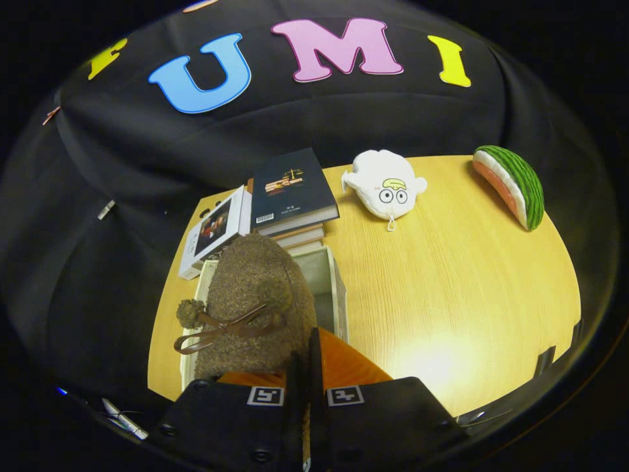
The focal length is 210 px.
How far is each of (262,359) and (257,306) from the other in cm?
3.7

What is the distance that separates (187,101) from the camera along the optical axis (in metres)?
0.453

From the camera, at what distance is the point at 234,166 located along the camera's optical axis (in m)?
0.706

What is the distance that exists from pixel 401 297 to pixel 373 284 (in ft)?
0.206

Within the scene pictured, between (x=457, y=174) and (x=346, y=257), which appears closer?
(x=346, y=257)

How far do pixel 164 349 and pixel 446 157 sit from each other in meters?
1.096

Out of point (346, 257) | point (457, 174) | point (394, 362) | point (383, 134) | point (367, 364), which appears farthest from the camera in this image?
point (383, 134)

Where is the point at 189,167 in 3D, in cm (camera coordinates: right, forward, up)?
(-46.2, 66.6, 29.9)

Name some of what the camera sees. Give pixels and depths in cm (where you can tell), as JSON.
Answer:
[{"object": "small pompom", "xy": [189, 313]}, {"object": "brown ribbon bow", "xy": [229, 328], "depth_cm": 10.4}, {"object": "pale wooden counter", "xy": [458, 295], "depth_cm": 32.2}, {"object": "fuzzy brown shoe", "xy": [255, 301]}, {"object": "watermelon-slice plush", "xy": [511, 183]}, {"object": "open storage box", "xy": [334, 288]}]

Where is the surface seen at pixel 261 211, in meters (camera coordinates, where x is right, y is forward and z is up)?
(-0.104, 0.414, 0.056)

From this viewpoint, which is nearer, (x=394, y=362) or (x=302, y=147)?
(x=394, y=362)

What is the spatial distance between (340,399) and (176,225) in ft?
3.528

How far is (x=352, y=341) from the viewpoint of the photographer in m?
0.324

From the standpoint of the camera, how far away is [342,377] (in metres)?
0.077

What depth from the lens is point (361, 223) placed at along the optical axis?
0.487 metres

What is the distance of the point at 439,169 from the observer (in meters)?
0.553

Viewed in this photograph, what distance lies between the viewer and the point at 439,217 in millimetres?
445

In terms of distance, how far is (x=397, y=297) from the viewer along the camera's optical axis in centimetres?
35.8
